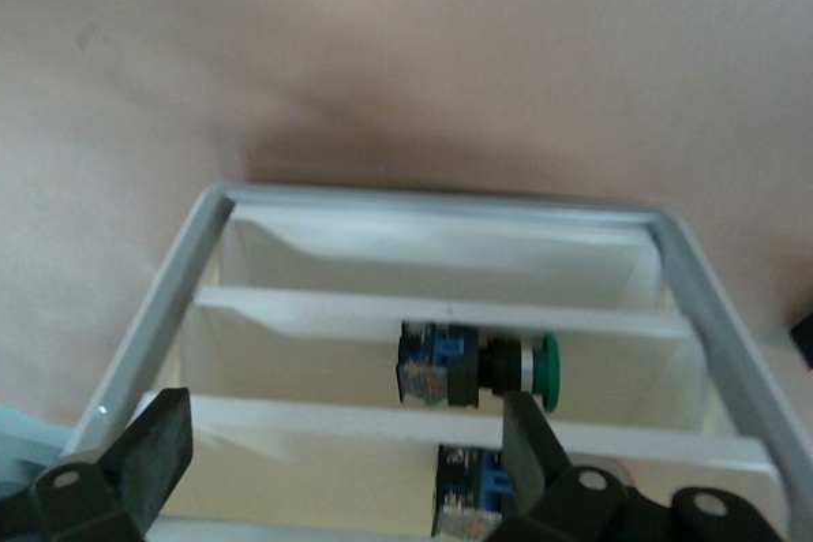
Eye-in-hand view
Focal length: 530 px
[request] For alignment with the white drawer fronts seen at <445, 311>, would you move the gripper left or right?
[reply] right
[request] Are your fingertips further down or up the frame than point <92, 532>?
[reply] up
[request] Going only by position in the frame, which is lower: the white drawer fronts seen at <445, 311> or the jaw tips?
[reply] the jaw tips
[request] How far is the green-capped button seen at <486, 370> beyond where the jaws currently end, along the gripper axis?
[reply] about 9.0 cm
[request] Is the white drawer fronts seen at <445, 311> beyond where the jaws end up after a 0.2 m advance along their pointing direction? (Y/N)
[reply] N
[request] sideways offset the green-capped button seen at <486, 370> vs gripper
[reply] right 6.1 cm
